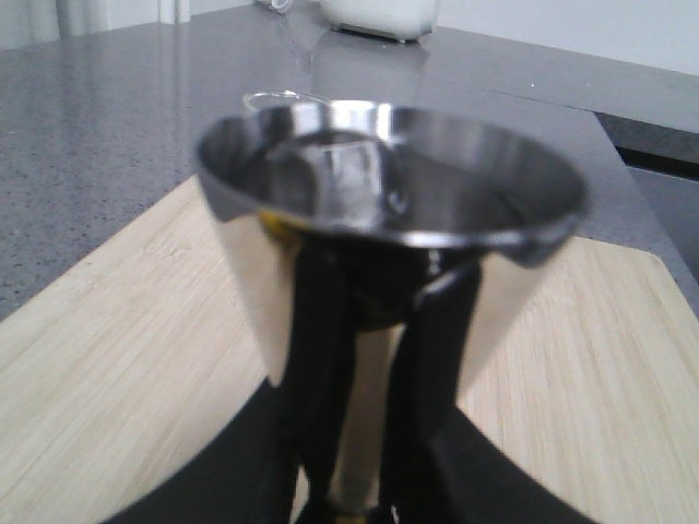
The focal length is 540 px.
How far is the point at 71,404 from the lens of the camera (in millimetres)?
169

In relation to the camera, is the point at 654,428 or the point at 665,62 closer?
the point at 654,428

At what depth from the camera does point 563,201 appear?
0.102 m

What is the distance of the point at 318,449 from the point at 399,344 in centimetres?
2.6

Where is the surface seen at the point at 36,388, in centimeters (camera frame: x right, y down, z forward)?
(-9.9, 4.7, 17.2)

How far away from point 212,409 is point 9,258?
0.149m

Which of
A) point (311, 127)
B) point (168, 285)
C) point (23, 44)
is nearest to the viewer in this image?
point (311, 127)

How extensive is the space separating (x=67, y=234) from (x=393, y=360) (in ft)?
0.866

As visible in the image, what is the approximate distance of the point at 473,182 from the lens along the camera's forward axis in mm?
114

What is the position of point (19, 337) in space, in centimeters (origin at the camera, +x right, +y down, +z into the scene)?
(-11.5, 3.4, 18.9)

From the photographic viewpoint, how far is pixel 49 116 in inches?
16.48

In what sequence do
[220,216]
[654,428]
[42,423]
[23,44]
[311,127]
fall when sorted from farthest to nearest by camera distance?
[23,44] → [654,428] → [42,423] → [311,127] → [220,216]

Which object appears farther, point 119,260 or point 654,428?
point 119,260

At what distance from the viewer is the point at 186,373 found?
187 mm

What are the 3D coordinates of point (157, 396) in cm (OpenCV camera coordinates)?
(-6.3, 5.1, 17.7)

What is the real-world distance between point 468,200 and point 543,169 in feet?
0.053

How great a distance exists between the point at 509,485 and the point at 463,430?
0.014 meters

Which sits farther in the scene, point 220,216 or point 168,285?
point 168,285

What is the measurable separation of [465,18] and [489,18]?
0.053 meters

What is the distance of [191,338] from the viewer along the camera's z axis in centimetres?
20.2

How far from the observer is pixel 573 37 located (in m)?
1.198

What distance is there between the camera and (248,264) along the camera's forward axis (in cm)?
6.9

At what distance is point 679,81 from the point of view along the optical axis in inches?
42.11
